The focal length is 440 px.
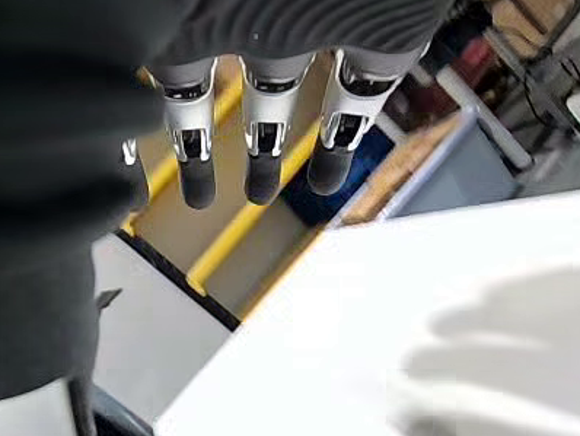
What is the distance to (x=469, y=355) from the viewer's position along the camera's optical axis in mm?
161

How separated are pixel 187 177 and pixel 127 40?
104 millimetres

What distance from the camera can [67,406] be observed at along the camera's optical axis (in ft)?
0.199

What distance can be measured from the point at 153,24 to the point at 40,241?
29 mm

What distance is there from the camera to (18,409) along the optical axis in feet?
0.179

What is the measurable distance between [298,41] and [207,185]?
3.66 inches

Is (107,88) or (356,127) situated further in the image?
(356,127)

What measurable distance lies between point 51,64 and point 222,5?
0.083 feet

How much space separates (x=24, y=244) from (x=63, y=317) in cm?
1.4

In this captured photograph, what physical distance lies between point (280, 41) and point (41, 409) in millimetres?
66

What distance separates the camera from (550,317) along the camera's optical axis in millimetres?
149

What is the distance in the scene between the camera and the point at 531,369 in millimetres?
138

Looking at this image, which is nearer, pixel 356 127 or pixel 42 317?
pixel 42 317

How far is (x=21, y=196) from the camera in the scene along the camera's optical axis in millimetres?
48

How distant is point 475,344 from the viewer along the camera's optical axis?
16.2 centimetres

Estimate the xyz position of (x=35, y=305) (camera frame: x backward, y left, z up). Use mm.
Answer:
(-53, 34, -11)

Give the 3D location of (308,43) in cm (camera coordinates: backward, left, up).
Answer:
(-7.3, -0.2, 2.7)

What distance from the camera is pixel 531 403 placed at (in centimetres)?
13.3

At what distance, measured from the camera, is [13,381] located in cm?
5.3

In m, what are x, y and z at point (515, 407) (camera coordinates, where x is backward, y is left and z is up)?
(-0.136, -0.068, -0.058)

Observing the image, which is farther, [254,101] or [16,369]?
[254,101]
